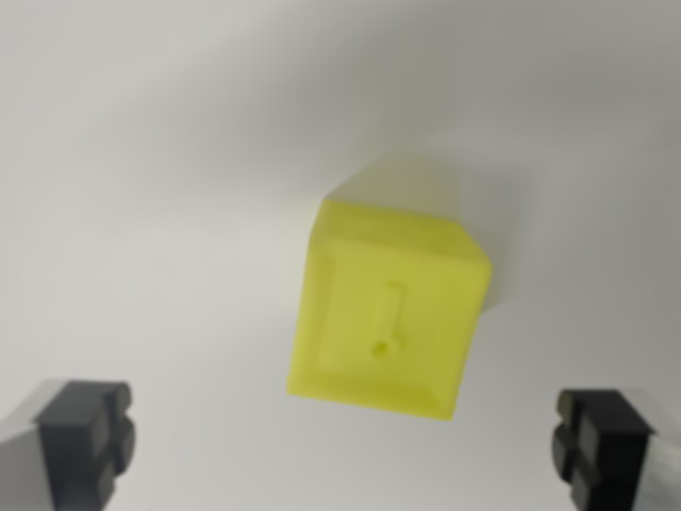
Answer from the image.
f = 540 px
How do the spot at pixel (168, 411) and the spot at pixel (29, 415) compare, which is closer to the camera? spot at pixel (29, 415)
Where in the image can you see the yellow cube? (386, 314)
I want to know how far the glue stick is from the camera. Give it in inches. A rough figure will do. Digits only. no glue stick in view
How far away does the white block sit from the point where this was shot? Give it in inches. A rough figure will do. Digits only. not in this picture
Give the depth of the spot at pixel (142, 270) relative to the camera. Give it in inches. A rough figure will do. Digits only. 8
